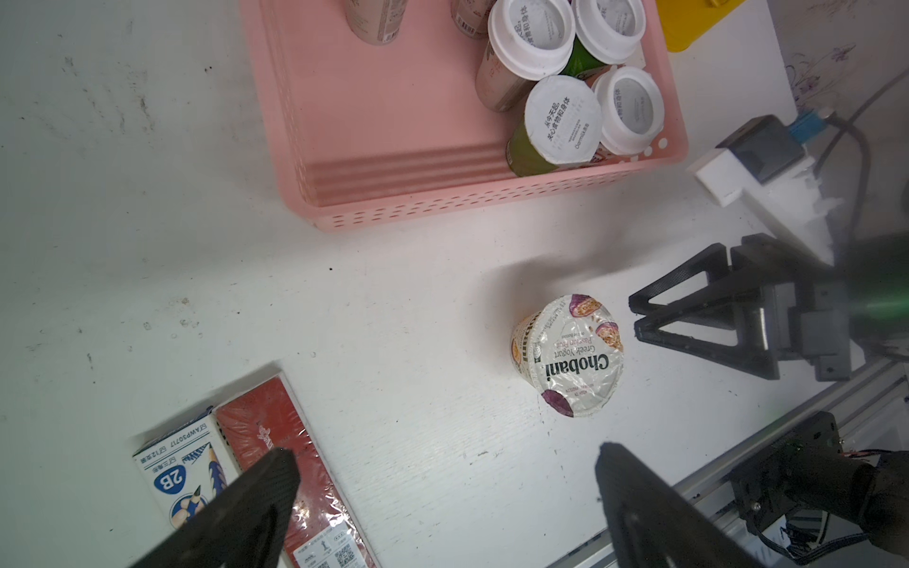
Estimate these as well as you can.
lens-to-Chobani cup at column 566, row 344 distance ... 9.6 inches
gripper opening for the Chobani cup at column 566, row 344 ... 3.2 inches
the pink basket range from camera ... 11.4 inches
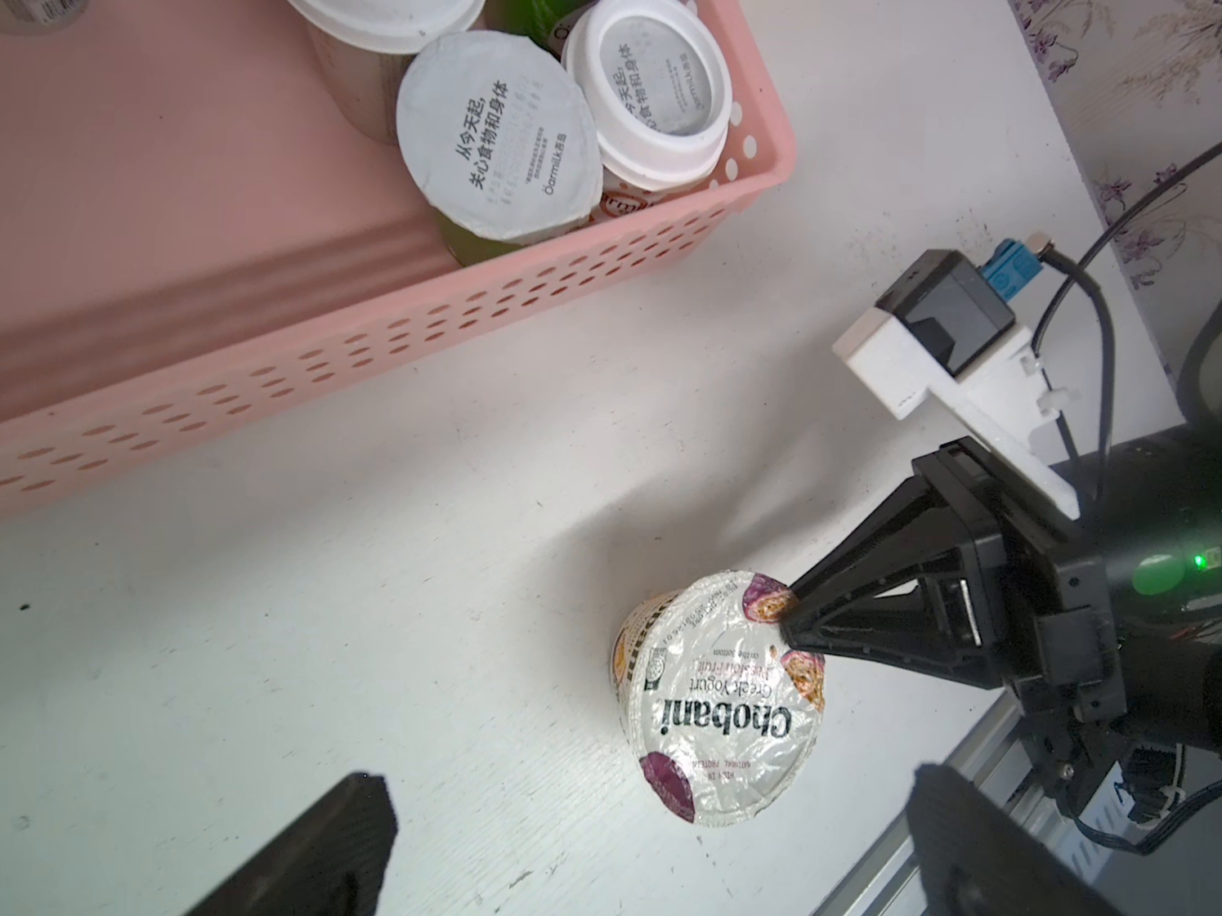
lens-to-pink basket distance ... 8.4 inches
the Chobani cup at column 721, row 696 range from camera ... 8.4 inches
